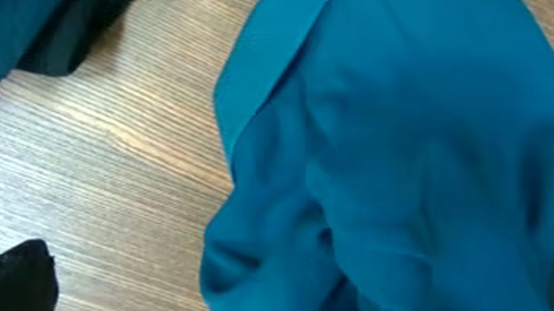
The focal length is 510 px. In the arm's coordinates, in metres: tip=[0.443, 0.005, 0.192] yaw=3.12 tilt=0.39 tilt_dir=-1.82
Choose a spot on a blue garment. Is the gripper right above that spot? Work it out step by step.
Blue garment: at (423, 171)
Going straight down, the gripper lands at: (274, 122)
Error right in the picture ≈ 0.085 m
Error up in the picture ≈ -0.030 m
Picture right, in the arm's axes = (cos(yaw), sin(yaw)) = (cos(3.12), sin(3.12)) = (-1.000, 0.022)
Picture up, in the arm's axes = (-sin(yaw), cos(yaw)) = (-0.022, -1.000)
Move = error right × picture right + error up × picture up = 0.085 × (-1.000, 0.022) + (-0.030) × (-0.022, -1.000) = (-0.084, 0.032) m
New position = tip + move = (0.443, 0.005) + (-0.084, 0.032) = (0.359, 0.037) m
Length of the move = √((-0.084)² + 0.032²) = 0.090 m
Lined up (within 0.02 m)? 0.090 ≥ 0.02, so no
